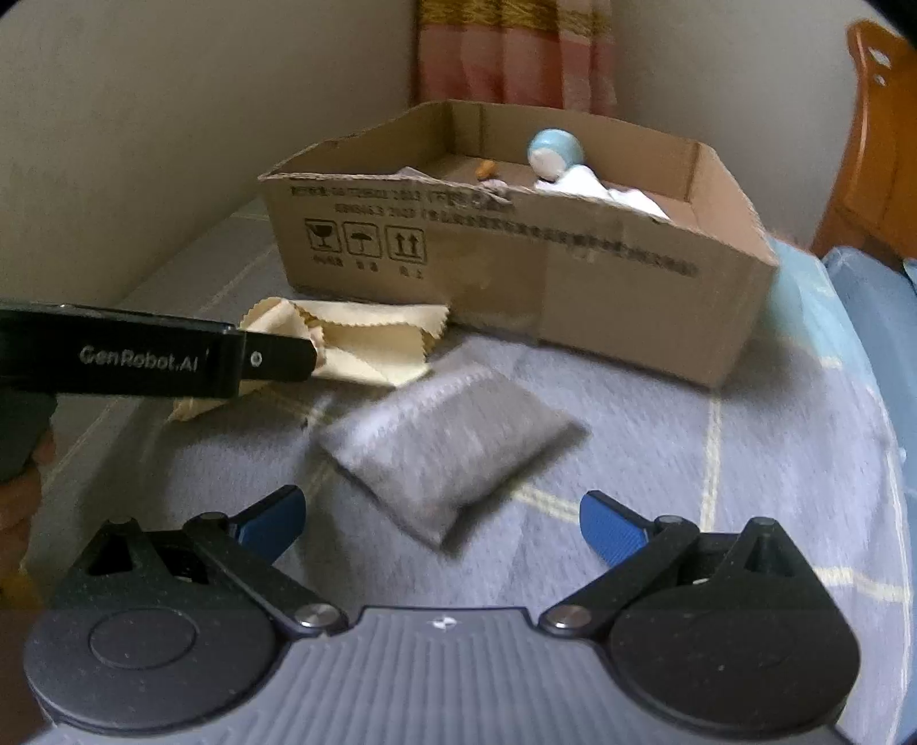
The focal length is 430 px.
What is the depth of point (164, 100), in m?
0.239
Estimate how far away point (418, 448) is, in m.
0.151
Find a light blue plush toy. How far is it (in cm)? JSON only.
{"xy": [555, 151], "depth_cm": 29.7}
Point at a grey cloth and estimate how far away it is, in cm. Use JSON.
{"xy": [794, 443], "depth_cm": 16.2}
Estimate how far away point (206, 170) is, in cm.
31.7
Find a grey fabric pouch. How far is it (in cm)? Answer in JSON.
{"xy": [441, 443], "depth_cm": 15.3}
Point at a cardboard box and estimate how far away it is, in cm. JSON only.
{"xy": [590, 275], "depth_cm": 16.7}
